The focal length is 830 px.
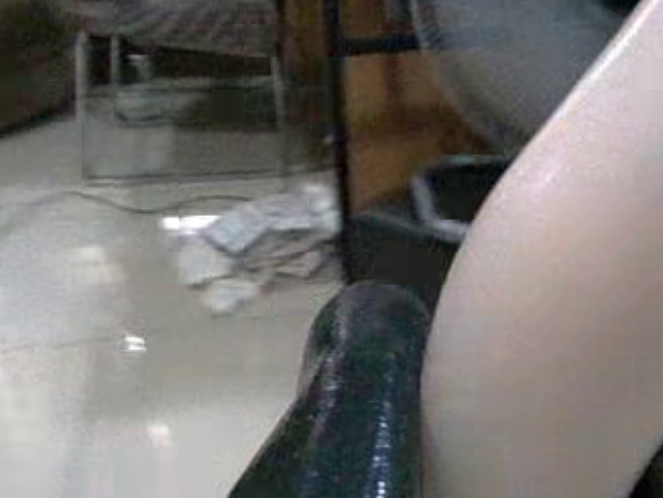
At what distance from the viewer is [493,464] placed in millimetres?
66

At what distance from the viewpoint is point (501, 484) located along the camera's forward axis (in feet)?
0.22

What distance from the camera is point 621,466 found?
0.209 ft

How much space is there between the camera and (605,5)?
843mm

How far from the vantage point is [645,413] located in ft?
0.20

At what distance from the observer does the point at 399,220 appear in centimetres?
101.3

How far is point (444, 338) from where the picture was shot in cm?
6.9

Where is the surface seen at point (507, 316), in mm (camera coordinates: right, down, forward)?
(14, 5, 62)

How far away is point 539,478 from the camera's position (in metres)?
0.07

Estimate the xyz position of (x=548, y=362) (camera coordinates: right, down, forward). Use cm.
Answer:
(1.6, 0.9, 6.0)

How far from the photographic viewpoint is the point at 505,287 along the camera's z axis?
63mm
